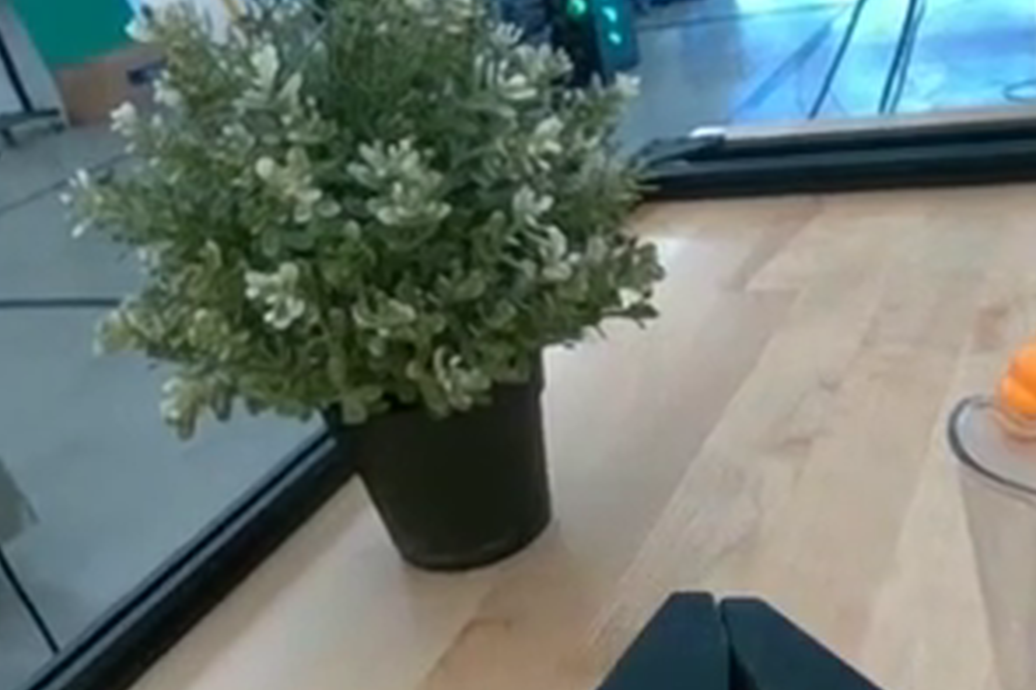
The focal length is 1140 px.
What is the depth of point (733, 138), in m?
0.85
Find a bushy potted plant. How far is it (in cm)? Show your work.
Location: (372, 190)
Edges: (153, 105), (572, 340)
Size in the image = sqrt((572 - 153)^2 + (340 - 105)^2) = 480 px
Actual size: about 15.3 cm
Distance = focal length * actual size / size in the image = 1140 * 15.3 / 480 = 36.3 cm
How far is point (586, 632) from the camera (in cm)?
39.9
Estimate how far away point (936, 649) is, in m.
0.36
